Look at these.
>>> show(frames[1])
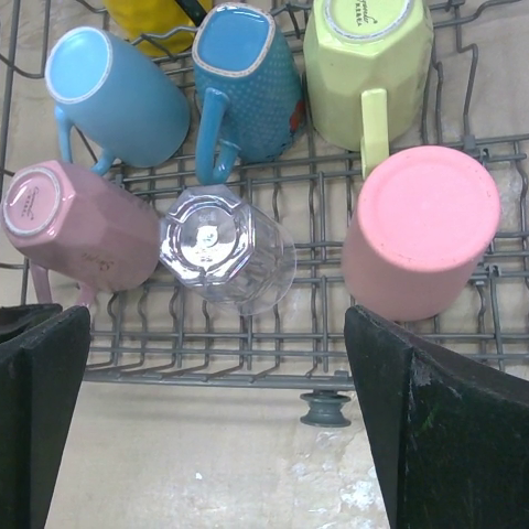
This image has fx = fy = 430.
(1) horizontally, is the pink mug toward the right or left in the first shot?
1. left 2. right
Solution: 1
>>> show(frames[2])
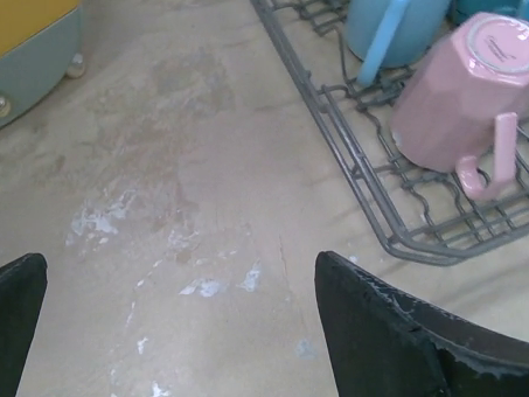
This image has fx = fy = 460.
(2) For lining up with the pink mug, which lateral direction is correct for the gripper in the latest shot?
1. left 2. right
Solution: 2
